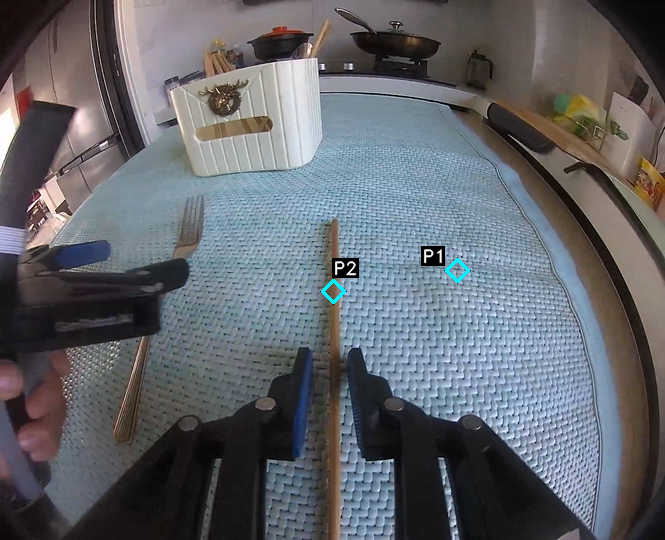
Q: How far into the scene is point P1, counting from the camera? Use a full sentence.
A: Point P1 has a depth from the camera of 16.1 centimetres.
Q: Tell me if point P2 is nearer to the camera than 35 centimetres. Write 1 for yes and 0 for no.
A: 1
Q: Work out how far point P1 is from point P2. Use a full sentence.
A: The distance from point P1 to point P2 is 8.8 centimetres.
